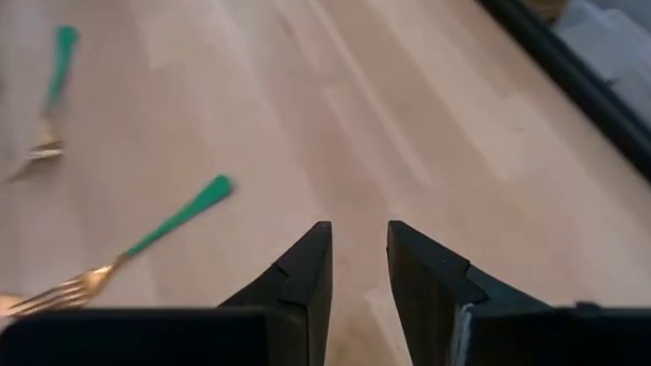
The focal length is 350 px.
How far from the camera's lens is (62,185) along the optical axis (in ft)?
1.003

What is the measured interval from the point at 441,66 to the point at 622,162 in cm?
17.0

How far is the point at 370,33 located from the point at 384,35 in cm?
1.4

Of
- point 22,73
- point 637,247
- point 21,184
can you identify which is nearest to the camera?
point 637,247

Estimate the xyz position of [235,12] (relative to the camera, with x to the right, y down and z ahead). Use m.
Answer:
(-0.099, -0.189, 0.383)

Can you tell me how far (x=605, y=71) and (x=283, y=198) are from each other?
55.42 inches

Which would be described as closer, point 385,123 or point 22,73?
point 385,123

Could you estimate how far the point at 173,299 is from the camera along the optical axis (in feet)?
0.849

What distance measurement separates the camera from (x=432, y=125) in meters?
0.307

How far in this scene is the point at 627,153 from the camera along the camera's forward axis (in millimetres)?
278

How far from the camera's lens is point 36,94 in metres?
0.350

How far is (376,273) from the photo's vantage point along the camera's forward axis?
25.7 cm

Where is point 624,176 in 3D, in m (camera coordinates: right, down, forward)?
(0.240, -0.006, 0.274)

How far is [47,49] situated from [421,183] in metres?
0.419

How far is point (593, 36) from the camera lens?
1.197m

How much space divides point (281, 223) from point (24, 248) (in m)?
0.213

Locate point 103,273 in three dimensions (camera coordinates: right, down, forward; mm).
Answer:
(-174, 71, 270)

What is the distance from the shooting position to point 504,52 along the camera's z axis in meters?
0.334

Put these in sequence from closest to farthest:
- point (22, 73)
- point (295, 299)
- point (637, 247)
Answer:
point (295, 299) → point (637, 247) → point (22, 73)

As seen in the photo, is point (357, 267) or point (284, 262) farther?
point (357, 267)

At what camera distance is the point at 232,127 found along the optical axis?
0.320m

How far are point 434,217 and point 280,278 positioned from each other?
8.79 inches
